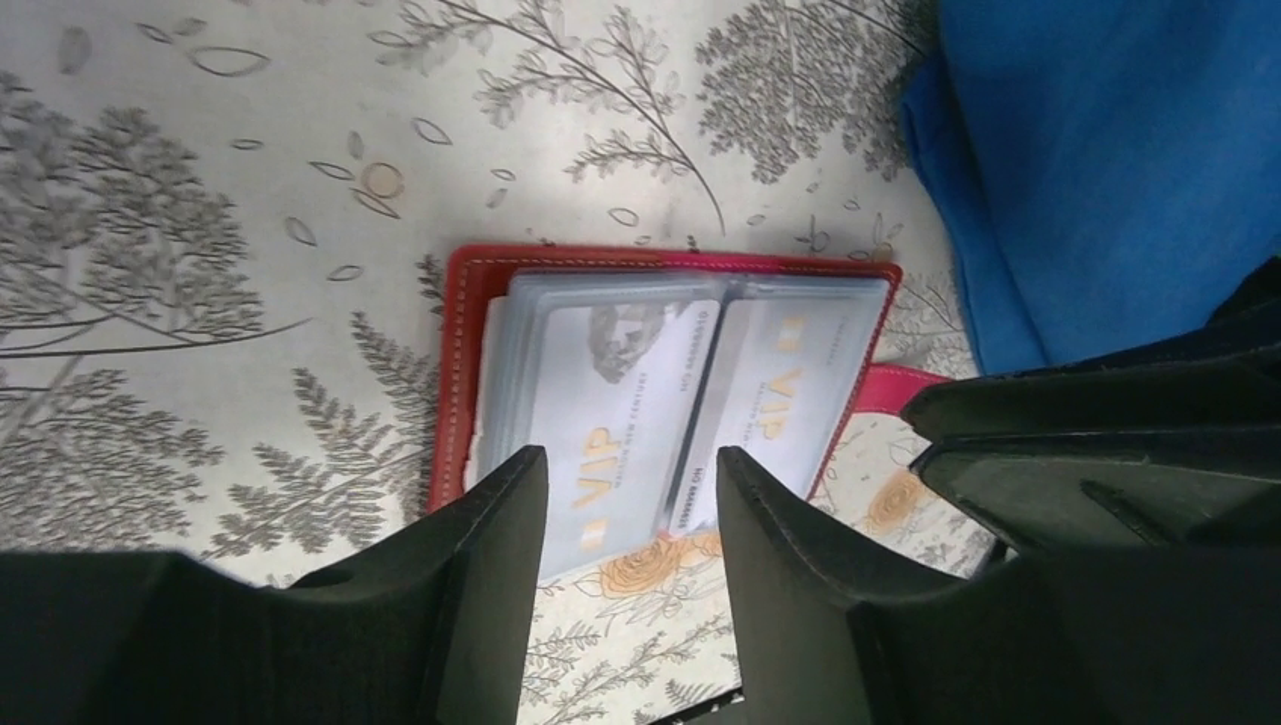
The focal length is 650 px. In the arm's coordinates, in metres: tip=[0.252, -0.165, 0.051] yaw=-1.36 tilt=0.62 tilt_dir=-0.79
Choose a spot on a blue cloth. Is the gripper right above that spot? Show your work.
Blue cloth: at (1091, 106)
Spot straight below the gripper: (583, 396)
Error right in the image ≈ 0.158 m
Error up in the image ≈ 0.061 m
Image right, in the arm's axes = (cos(yaw), sin(yaw)) = (cos(-1.36), sin(-1.36)) = (0.209, -0.978)
Image up, in the arm's axes = (-sin(yaw), cos(yaw)) = (0.978, 0.209)
Move = error right × image right + error up × image up = 0.158 × (0.209, -0.978) + 0.061 × (0.978, 0.209) = (0.093, -0.142) m
New position = tip + move = (0.252, -0.165) + (0.093, -0.142) = (0.345, -0.307) m
Length of the move = √(0.093² + (-0.142)²) = 0.170 m
Lined up (within 0.02 m)? 0.170 ≥ 0.02, so no
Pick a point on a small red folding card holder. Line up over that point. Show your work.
Small red folding card holder: at (482, 263)
Spot straight below the gripper: (583, 396)
Error right in the image ≈ -0.019 m
Error up in the image ≈ 0.037 m
Image right, in the arm's axes = (cos(yaw), sin(yaw)) = (cos(-1.36), sin(-1.36)) = (0.209, -0.978)
Image up, in the arm's axes = (-sin(yaw), cos(yaw)) = (0.978, 0.209)
Move = error right × image right + error up × image up = -0.019 × (0.209, -0.978) + 0.037 × (0.978, 0.209) = (0.032, 0.026) m
New position = tip + move = (0.252, -0.165) + (0.032, 0.026) = (0.284, -0.139) m
Length of the move = √(0.032² + 0.026²) = 0.041 m
Lined up to begin with (within 0.02 m)? 0.041 ≥ 0.02, so no
